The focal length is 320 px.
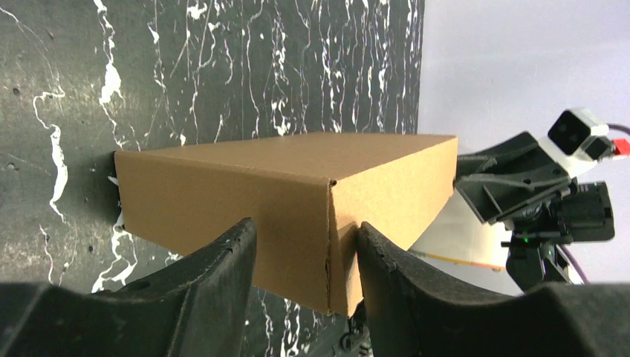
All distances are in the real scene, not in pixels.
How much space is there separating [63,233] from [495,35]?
865 mm

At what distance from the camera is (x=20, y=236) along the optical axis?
19.2 cm

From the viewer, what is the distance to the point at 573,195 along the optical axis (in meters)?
0.389

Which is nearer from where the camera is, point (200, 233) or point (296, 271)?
point (296, 271)

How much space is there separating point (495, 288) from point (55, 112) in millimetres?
905

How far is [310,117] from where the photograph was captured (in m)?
0.427

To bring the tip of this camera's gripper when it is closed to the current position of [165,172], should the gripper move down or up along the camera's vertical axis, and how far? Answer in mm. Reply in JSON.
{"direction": "up", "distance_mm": 23}

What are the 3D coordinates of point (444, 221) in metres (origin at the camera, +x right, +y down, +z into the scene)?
(0.262, 0.076, 0.618)

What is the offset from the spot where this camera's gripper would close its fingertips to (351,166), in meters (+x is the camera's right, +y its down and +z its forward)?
(0.022, -0.025, 0.005)

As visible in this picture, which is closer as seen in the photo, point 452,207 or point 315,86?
point 315,86

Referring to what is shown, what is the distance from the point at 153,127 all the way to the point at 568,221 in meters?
0.481

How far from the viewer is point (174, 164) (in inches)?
7.15

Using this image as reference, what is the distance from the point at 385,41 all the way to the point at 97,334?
650 millimetres

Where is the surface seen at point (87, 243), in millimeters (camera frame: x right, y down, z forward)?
(-155, 43, 222)

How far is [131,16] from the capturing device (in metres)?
0.231

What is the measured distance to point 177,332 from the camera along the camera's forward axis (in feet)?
0.197

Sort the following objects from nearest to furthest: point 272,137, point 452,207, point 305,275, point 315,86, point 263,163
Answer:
point 305,275, point 263,163, point 272,137, point 315,86, point 452,207

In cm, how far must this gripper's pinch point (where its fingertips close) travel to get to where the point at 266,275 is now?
3.2

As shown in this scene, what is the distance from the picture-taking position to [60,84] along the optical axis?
0.201 metres

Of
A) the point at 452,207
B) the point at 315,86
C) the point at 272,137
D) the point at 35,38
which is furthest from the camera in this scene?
the point at 452,207

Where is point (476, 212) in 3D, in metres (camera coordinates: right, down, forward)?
(0.191, 0.035, 0.364)

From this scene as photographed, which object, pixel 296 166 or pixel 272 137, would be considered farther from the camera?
pixel 272 137

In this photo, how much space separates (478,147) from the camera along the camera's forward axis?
2.533 ft

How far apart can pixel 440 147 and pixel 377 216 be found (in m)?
0.136

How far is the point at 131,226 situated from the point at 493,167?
37.1cm

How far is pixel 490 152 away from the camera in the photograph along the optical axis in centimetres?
37.3

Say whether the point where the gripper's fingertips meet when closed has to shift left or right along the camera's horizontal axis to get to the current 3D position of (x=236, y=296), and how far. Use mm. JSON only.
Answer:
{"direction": "left", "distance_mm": 22}
